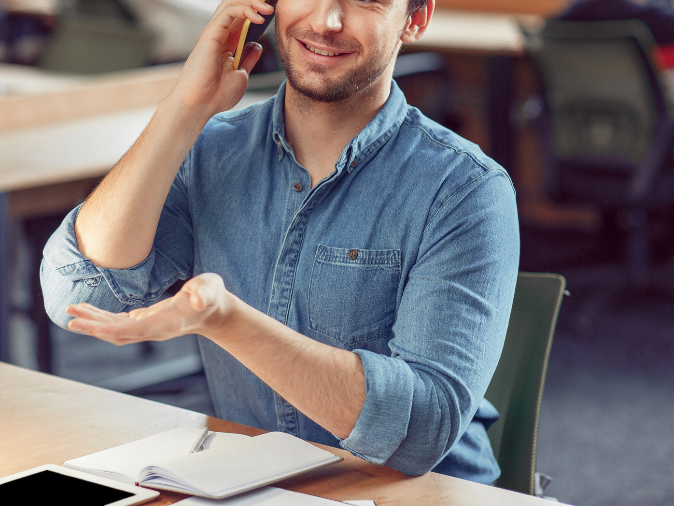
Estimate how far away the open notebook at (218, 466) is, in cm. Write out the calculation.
Endpoints: (64, 464), (340, 459)
Physical size ≈ 28.8 cm
Size in pixels = √((340 − 64)² + (464 − 459)²) = 276 px
Focal length ≈ 2220 px
Depth = focal length × physical size / size in pixels = 2220 × 28.8 / 276 = 231.7 cm
